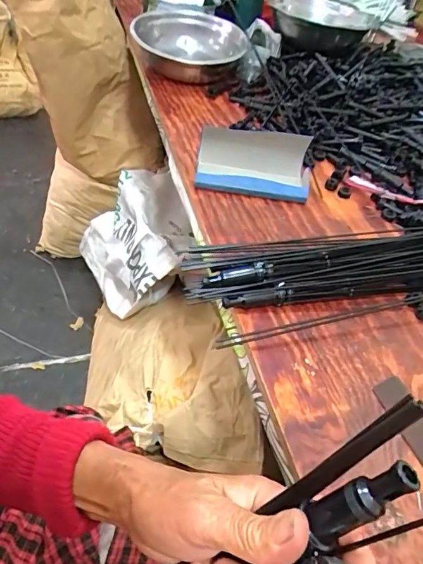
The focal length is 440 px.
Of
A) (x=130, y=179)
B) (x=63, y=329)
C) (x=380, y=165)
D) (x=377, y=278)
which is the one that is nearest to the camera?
(x=377, y=278)

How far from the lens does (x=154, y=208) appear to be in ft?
3.48

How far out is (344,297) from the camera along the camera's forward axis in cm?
50.3

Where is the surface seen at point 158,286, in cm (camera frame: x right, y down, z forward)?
(-12.8, 1.1, 106.0)

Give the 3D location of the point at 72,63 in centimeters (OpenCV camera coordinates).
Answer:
(-34.2, -53.8, 108.0)

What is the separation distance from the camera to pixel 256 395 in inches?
17.76

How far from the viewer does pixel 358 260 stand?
0.51 meters

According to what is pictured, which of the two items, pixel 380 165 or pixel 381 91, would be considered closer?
pixel 380 165

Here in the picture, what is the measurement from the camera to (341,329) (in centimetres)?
47.8

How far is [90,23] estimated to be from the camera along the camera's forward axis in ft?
3.51

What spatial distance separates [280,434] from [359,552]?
0.647 feet

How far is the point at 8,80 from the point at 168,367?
201.8 centimetres

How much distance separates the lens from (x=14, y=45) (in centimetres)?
230.5

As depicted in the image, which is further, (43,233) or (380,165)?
(43,233)

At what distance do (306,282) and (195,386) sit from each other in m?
0.36

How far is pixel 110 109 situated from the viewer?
123.0cm

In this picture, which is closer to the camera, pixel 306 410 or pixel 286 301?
pixel 306 410

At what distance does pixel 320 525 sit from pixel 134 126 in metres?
1.21

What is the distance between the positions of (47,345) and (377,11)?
4.418 ft

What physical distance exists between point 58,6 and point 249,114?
0.54m

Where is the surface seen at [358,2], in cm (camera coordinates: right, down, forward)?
(41.2, -78.1, 123.1)

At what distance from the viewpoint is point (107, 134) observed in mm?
1218

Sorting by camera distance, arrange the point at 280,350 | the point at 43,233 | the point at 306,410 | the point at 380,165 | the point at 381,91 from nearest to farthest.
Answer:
the point at 306,410, the point at 280,350, the point at 380,165, the point at 381,91, the point at 43,233
